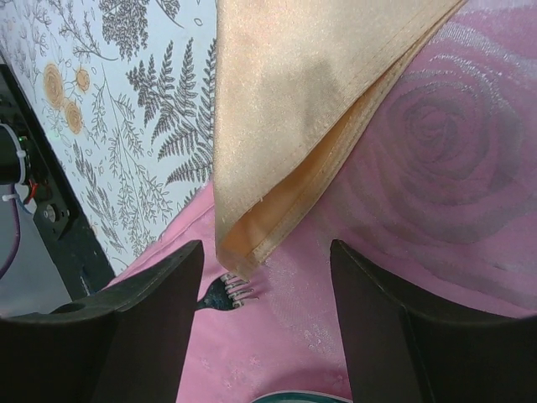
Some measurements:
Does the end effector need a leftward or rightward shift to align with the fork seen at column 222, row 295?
It's left for the fork seen at column 222, row 295.
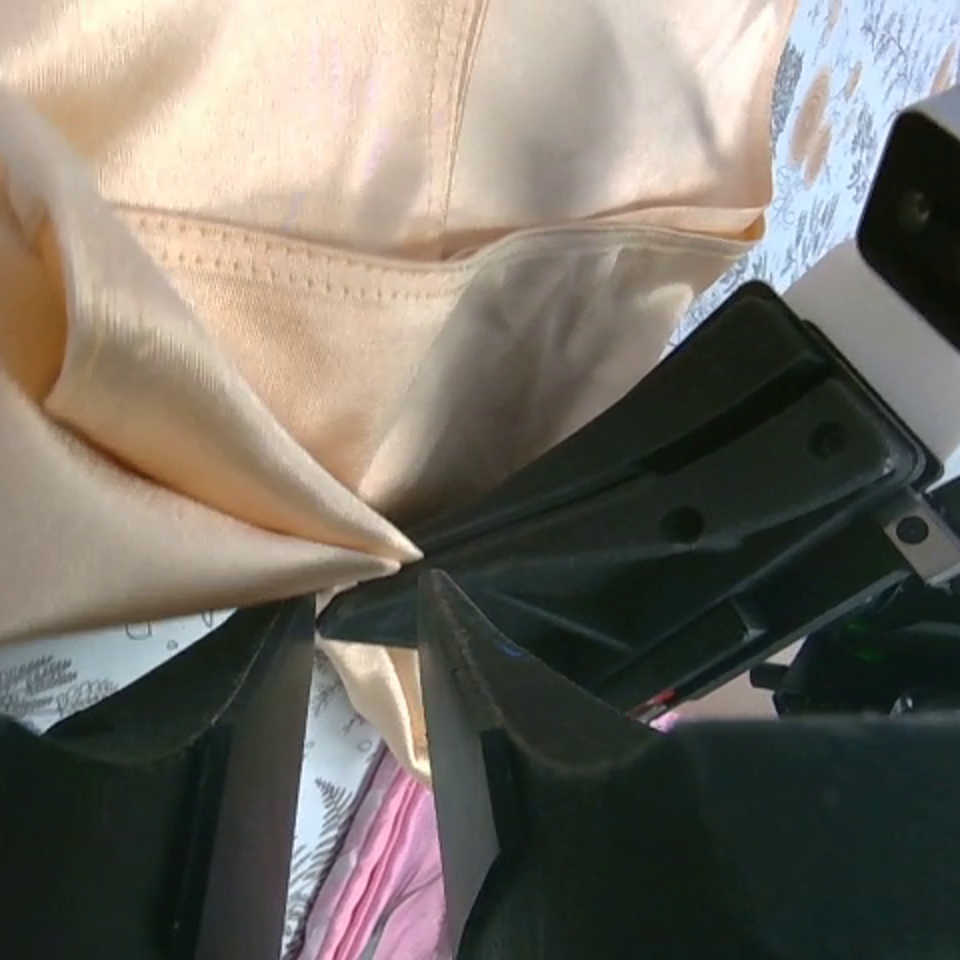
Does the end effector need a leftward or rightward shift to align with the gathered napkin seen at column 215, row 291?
It's left for the gathered napkin seen at column 215, row 291.
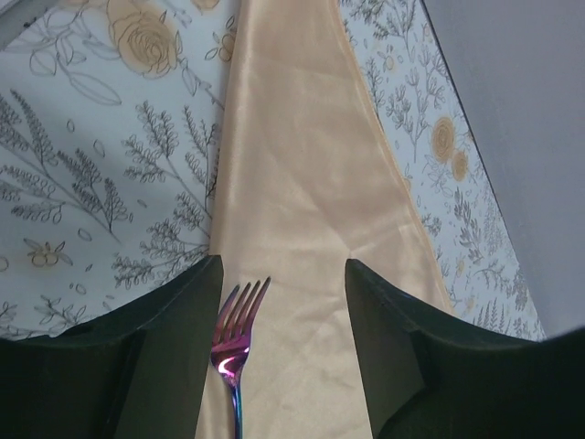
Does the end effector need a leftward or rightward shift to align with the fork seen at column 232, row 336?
It's left for the fork seen at column 232, row 336.
